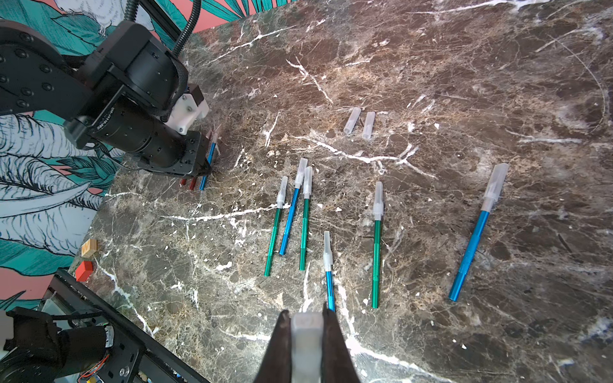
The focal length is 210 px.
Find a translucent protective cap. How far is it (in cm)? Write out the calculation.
Pixel: (307, 188)
Edge pixels: (306, 198), (308, 166)
Span in the image = sqrt((308 - 306)^2 + (198 - 166)^2) = 32 px
Physical span ≈ 4.7 cm
Distance = focal length * physical span / span in the image = 210 * 4.7 / 32 = 30.8 cm
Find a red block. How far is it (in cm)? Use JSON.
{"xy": [84, 272], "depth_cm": 47.5}
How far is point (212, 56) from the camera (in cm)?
58.0
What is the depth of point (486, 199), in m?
0.23
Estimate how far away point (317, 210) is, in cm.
31.3
